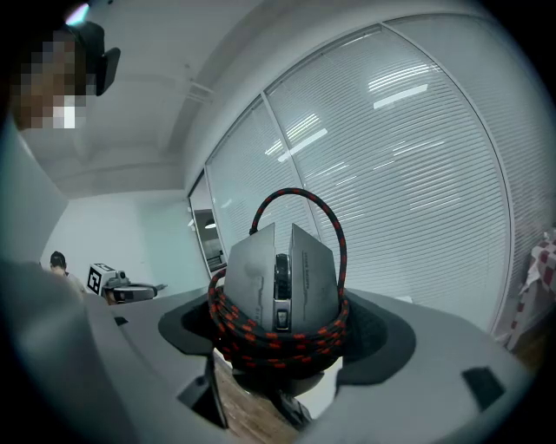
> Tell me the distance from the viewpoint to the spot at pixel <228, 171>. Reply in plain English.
From the lens, the spot at pixel <228, 171> is about 56.1 inches away.
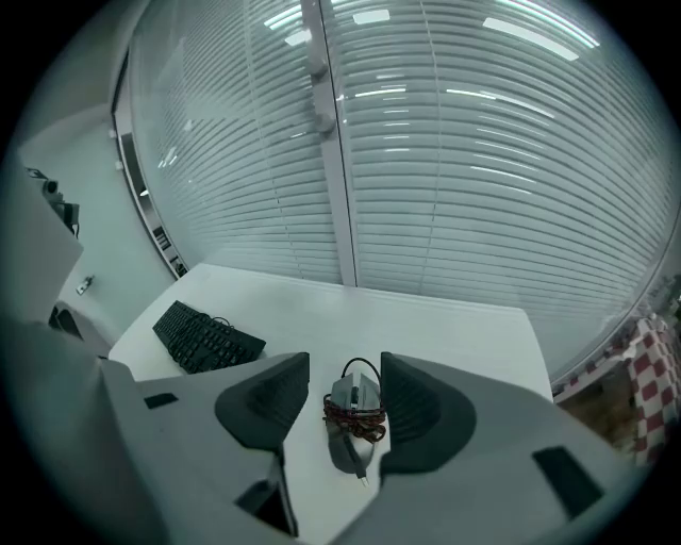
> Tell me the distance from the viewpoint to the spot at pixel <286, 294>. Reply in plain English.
From the lens, the spot at pixel <286, 294> is about 15.7 inches away.
